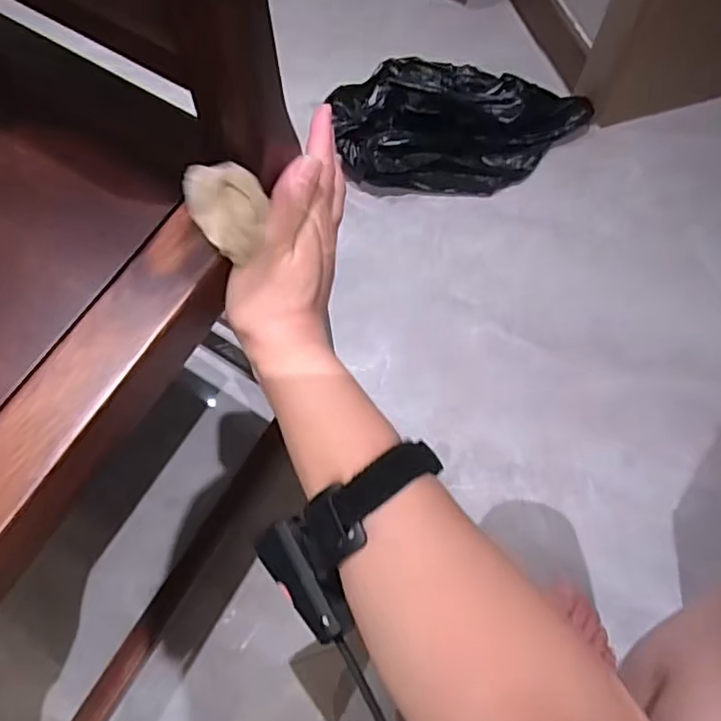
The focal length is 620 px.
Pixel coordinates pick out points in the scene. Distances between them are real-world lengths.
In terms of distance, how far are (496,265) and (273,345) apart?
59.2cm

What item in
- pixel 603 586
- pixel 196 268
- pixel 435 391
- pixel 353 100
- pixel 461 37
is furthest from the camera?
pixel 461 37

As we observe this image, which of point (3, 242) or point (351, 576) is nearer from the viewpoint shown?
point (351, 576)

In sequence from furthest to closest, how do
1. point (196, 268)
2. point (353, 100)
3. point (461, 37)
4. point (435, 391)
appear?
point (461, 37) > point (353, 100) > point (435, 391) > point (196, 268)

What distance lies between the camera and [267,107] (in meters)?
0.310

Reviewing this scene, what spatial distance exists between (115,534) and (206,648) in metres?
0.165

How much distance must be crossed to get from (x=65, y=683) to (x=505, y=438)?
0.549 m

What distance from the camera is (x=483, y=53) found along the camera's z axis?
103.7 cm

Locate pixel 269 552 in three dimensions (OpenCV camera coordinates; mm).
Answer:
(-51, 107, 344)

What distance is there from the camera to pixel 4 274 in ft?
1.060

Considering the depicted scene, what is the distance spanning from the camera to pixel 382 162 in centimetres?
84.1

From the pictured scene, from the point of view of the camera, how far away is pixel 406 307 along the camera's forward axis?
2.718 feet

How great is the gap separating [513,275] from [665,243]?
227 millimetres

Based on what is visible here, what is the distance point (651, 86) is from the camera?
0.929m

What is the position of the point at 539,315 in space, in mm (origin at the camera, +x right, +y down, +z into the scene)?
(239, -61, 828)

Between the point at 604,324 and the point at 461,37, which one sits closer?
the point at 604,324

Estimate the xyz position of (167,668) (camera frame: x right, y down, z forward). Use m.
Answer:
(-0.199, 0.318, 0.638)

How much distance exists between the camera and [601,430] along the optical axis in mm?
767

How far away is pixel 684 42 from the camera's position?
2.886ft

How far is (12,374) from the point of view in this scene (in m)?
0.297

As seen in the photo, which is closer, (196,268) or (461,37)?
(196,268)

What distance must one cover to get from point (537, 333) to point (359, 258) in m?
0.260

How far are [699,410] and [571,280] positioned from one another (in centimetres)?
23.2
